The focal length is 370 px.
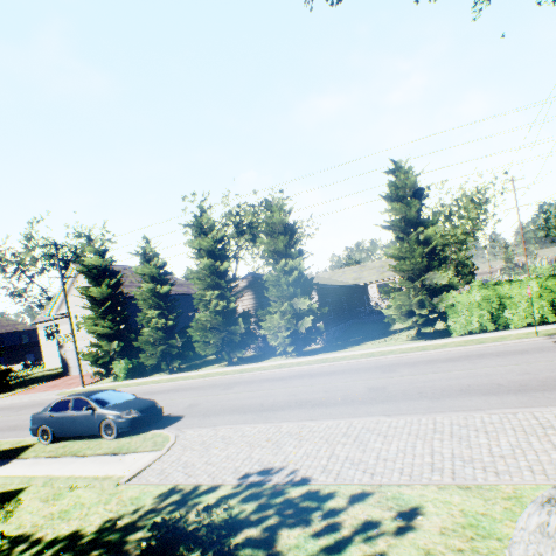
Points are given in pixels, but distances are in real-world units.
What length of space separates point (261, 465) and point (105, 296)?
27420mm

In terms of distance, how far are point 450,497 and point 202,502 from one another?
4524mm

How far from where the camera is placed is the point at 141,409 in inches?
512

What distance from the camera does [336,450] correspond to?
26.0 feet

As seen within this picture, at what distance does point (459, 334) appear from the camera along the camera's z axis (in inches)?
771

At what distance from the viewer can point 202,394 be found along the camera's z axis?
1820 centimetres

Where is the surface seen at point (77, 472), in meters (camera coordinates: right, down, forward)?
(-5.30, 5.21, 9.95)

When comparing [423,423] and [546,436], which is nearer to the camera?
[546,436]

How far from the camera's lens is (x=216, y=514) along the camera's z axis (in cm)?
637

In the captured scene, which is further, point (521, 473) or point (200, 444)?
point (200, 444)

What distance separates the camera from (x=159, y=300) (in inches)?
1190

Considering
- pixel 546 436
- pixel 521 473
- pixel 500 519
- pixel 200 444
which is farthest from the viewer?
pixel 200 444

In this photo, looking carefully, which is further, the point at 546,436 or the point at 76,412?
the point at 76,412

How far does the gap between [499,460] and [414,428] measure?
2.35 metres

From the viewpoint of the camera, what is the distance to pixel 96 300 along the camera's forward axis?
31.9 m

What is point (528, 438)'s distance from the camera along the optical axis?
6545 mm

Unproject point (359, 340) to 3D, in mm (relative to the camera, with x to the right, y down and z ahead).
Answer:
(6219, 4823, 27638)

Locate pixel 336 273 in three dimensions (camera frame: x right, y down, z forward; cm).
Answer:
(677, -30, 4198)

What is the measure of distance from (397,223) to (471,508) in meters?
18.5

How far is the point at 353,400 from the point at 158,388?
15.2 metres

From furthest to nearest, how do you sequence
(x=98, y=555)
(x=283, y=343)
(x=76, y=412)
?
1. (x=283, y=343)
2. (x=76, y=412)
3. (x=98, y=555)

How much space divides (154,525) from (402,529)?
4.34 metres

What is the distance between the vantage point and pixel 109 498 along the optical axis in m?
8.08
